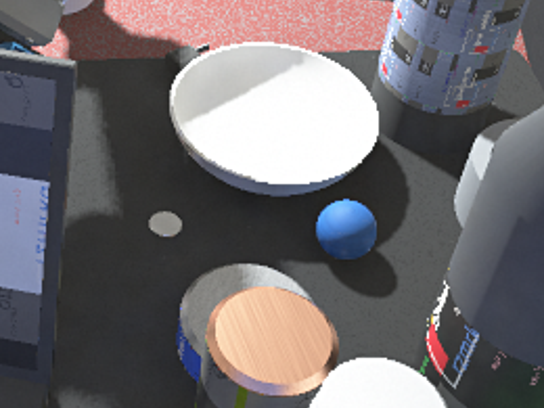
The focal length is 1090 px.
The can at x=258, y=394 lies at roughly 53.2 cm from the camera.
The estimated distance from pixel x=21, y=306 to the can at x=258, y=394 is 15.8 cm.
A straight line from pixel x=70, y=216 to pixel x=51, y=7 would be 16.0 cm long.
The depth at pixel x=51, y=7 is 65.1 cm.
Pixel x=116, y=38 and pixel x=15, y=250 sit about 33.5 cm from each other.
